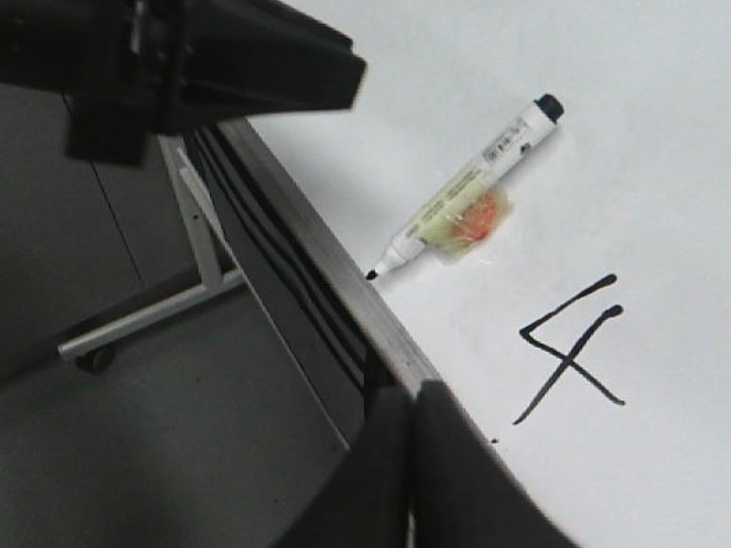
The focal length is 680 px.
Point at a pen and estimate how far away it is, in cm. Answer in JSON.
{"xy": [538, 120], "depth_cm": 31.3}
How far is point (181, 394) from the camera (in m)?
1.300
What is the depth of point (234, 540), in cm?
115.3
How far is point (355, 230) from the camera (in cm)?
39.3
